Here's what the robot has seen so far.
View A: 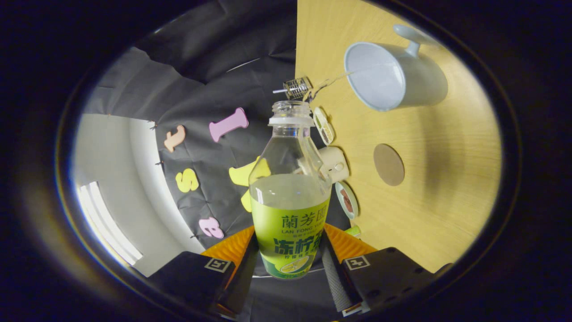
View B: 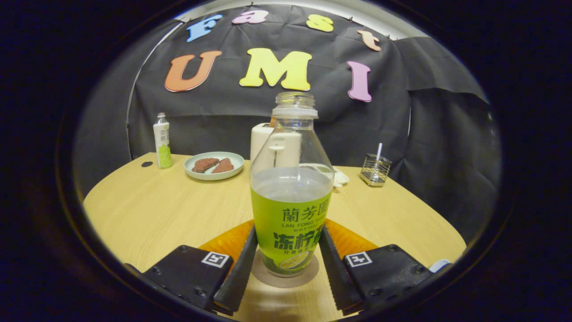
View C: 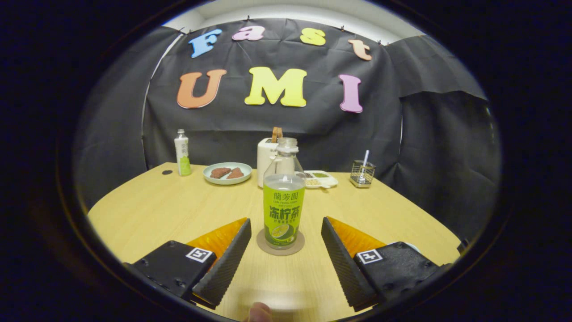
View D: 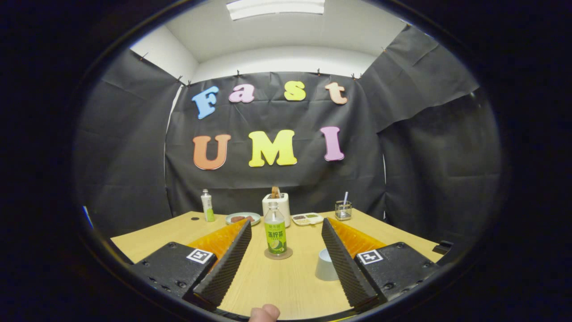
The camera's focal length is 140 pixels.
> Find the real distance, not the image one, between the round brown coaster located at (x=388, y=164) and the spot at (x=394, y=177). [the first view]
Around 4.3 cm.
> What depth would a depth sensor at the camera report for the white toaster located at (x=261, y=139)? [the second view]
31.6 cm, roughly.
